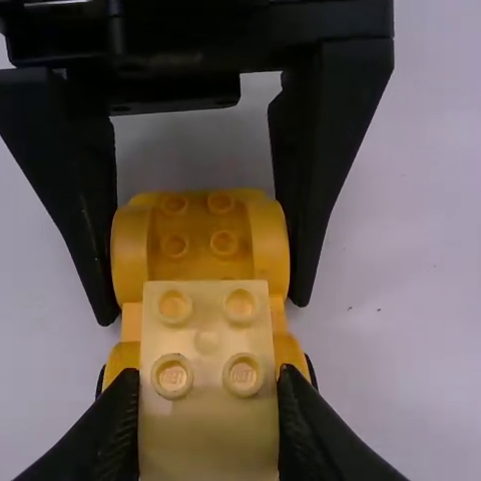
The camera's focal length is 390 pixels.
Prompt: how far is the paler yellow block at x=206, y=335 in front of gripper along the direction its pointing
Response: 0.6 centimetres

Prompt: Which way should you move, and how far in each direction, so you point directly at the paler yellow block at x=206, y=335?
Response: Left 0.0 centimetres / up 1.1 centimetres

